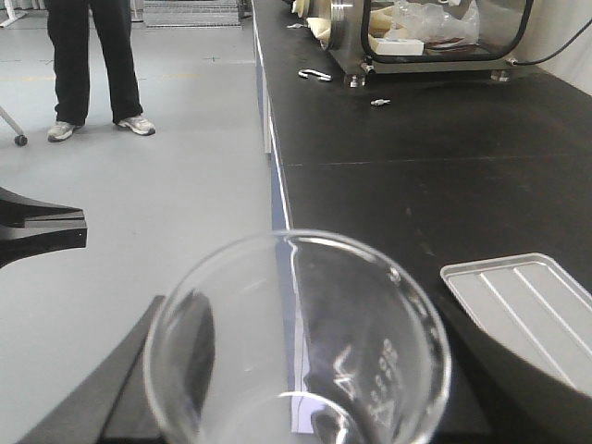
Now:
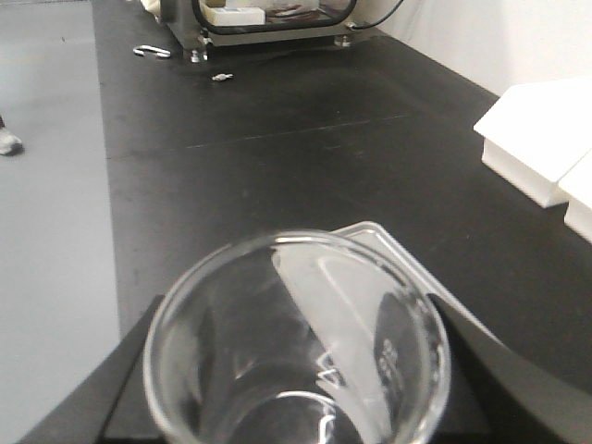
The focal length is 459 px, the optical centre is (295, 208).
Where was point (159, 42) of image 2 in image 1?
[320, 66]
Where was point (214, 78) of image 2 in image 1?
[372, 102]
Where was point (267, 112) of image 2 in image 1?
[425, 138]
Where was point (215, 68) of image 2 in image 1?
[373, 94]
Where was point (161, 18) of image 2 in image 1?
[327, 45]
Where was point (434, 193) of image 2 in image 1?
out of view
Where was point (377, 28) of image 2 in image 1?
[538, 66]
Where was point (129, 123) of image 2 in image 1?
[298, 137]
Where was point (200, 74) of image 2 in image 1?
[358, 98]
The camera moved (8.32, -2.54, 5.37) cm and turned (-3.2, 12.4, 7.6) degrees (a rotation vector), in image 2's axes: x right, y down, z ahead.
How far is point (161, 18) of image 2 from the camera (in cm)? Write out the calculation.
In image 1: (327, 45)
Lens distortion: small
Corrected for the turn = (327, 45) rotated by (3.2, -12.4, -7.6) degrees = (202, 17)
Parallax in x = 202 − 161 = 41 px
Pixels from centre = 202 − 295 = -93 px
Depth = (focal length × move right − pixels from centre × move ahead) / parallax = (459 × 8.32 − (-93) × 5.37) / 41 = (3818.88 − (-499.41)) / 41 = 4318.29 / 41 = 105.3 cm
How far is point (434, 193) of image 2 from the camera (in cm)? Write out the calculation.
In image 1: out of view, so can't triangulate
Depth ≈ 64.0 cm
